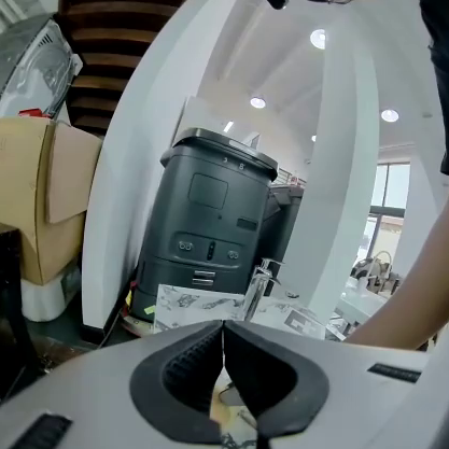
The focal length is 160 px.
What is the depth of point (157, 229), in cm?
67.8
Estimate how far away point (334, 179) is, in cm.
55.2
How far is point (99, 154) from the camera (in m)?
0.456
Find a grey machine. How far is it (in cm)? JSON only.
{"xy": [212, 222], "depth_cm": 69.8}
